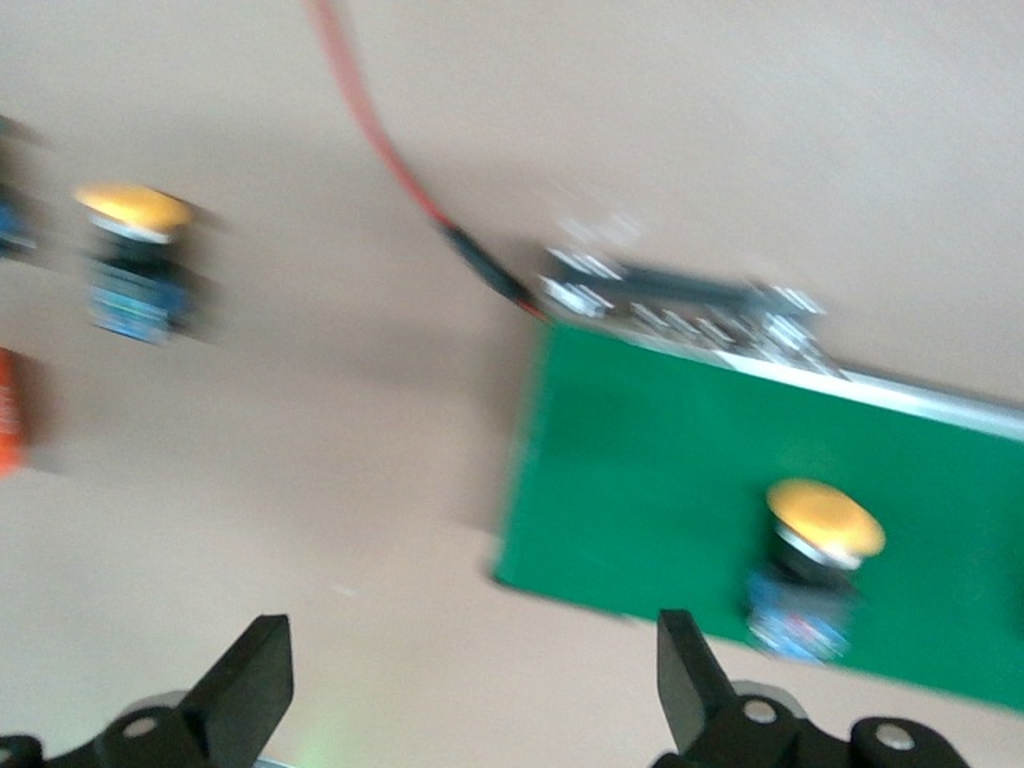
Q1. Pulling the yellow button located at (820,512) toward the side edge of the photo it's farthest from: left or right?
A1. Left

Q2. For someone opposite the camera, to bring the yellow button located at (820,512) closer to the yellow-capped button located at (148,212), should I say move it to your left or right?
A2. Right

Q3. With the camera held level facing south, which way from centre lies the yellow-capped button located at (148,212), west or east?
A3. East

